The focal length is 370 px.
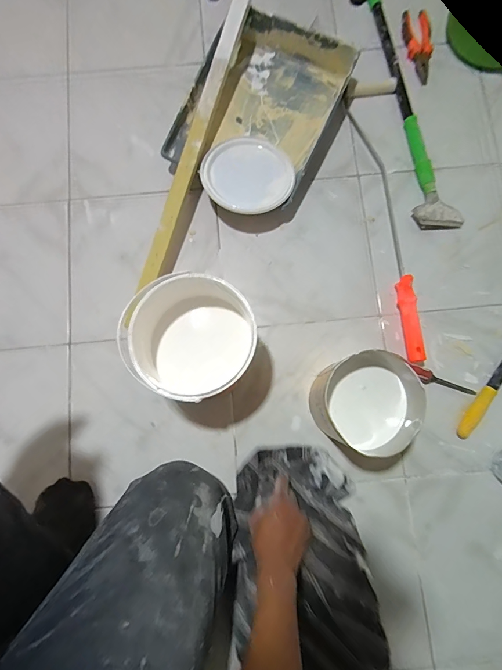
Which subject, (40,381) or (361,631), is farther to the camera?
(40,381)

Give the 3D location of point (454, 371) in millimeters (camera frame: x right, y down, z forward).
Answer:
(393, 71, 710)

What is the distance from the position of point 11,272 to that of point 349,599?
2.775ft

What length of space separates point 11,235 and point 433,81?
972 mm

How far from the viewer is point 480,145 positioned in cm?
80.0

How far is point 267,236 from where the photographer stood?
762 millimetres

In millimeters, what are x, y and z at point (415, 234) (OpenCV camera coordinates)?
(339, -207, 758)

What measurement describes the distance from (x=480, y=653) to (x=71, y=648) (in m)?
0.673

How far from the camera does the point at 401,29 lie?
2.747 ft

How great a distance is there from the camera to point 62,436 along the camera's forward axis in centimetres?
69.0

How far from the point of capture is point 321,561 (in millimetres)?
587

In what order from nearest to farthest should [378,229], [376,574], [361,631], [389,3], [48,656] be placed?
[48,656] → [361,631] → [376,574] → [378,229] → [389,3]

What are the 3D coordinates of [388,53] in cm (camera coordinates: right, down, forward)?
(30.8, -63.0, 82.1)

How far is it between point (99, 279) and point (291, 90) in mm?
583

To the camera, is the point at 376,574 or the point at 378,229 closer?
the point at 376,574

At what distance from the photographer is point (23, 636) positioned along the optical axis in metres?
0.417

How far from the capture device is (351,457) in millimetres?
683

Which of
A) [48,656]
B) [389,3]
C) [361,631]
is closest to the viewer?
[48,656]

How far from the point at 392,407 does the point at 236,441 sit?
281 mm

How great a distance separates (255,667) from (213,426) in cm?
35.3

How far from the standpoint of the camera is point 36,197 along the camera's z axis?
784 millimetres

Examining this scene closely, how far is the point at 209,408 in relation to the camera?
0.702m

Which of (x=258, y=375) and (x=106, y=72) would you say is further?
(x=106, y=72)
